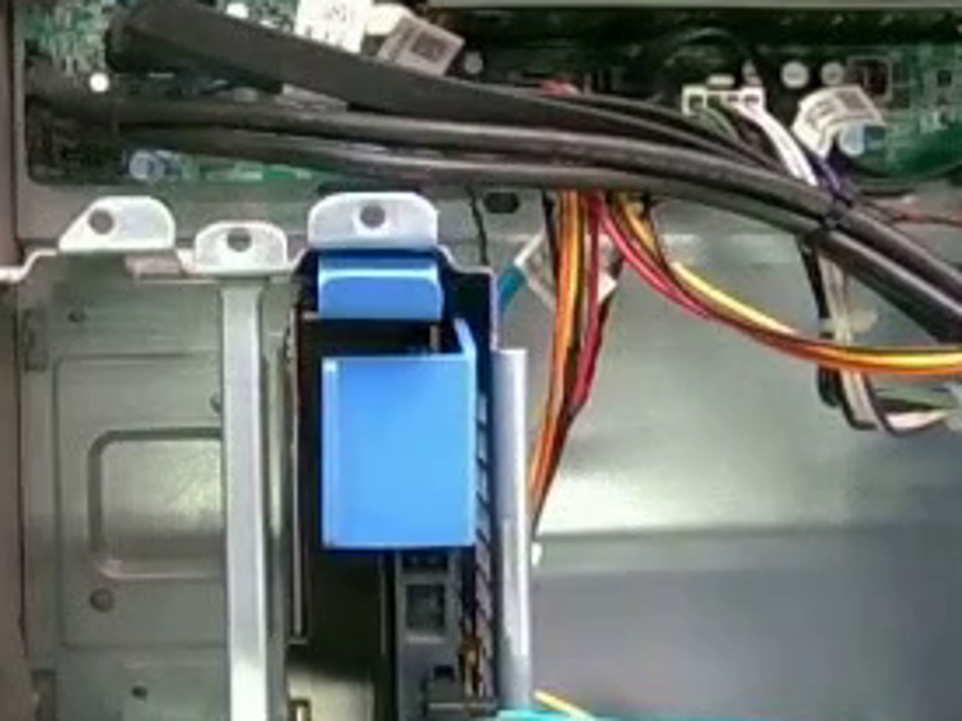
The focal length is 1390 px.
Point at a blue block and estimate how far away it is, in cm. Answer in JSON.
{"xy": [397, 411], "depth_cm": 18.6}
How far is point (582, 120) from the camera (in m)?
0.264
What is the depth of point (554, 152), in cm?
26.0
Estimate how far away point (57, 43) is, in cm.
32.1
